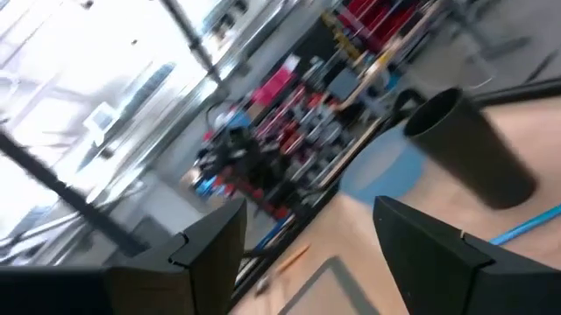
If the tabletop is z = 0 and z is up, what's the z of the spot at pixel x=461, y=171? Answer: It's 6.9 cm up.
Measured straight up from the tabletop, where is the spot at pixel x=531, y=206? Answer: It's 0.0 cm up.
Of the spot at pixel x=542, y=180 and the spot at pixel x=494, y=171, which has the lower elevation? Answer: It's the spot at pixel x=542, y=180.
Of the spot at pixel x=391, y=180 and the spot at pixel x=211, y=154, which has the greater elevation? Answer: The spot at pixel x=211, y=154 is higher.
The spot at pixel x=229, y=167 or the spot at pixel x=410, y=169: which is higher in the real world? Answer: The spot at pixel x=229, y=167 is higher.
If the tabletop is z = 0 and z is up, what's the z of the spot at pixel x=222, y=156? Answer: Its height is 27.8 cm.
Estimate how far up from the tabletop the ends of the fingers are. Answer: The drop is 22.3 cm.
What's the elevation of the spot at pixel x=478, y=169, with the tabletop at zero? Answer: Its height is 6.2 cm.
